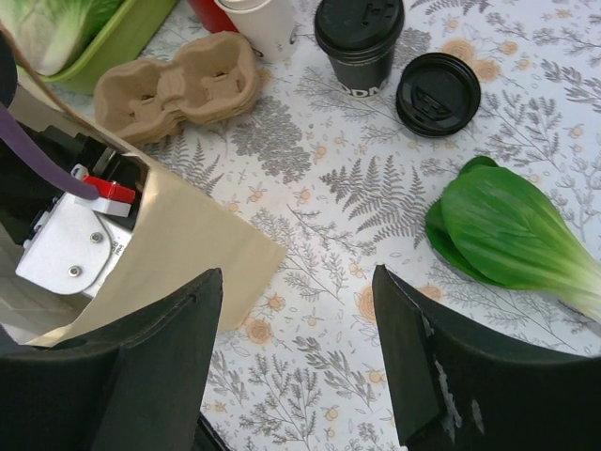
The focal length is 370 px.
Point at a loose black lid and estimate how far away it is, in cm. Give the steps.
Position in the image: (438, 92)
Edge pixels: (397, 87), (479, 104)
Apparent size = √((479 - 397)² + (104 - 87)²) = 84 px
True size ≈ 9.1 cm
Distance from the camera = focal length · true size / apparent size = 370 · 9.1 / 84 = 40.1 cm
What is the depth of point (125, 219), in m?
0.200
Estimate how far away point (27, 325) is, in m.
0.188
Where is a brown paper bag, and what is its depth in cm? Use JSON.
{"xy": [178, 244], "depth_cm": 23.1}
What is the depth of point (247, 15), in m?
0.401
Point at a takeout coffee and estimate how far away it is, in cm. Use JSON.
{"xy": [360, 38], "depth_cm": 34.8}
